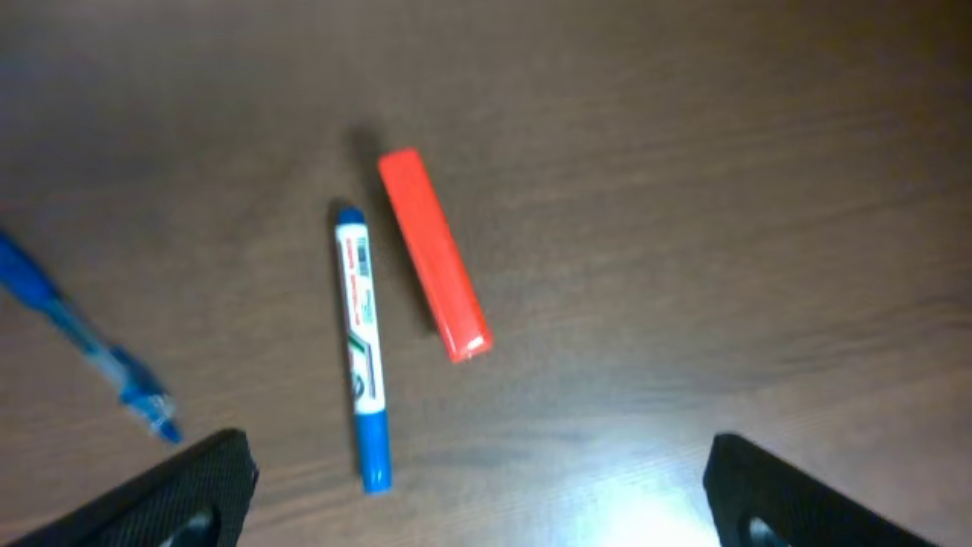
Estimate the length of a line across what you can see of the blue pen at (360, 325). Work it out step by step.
Physical size ≈ 14.0 cm
Opposite edges: (349, 208), (378, 492)
Apparent size = √((378 - 349)² + (492 - 208)²) = 285 px
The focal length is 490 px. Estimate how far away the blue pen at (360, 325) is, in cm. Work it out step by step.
Distance from the camera = focal length × physical size / apparent size = 490 × 14.0 / 285 = 24.1 cm
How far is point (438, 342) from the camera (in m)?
0.262
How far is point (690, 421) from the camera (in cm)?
27.9
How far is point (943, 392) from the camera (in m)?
0.307
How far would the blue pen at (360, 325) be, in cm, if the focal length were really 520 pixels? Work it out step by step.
Distance from the camera = focal length × physical size / apparent size = 520 × 14.0 / 285 = 25.5 cm
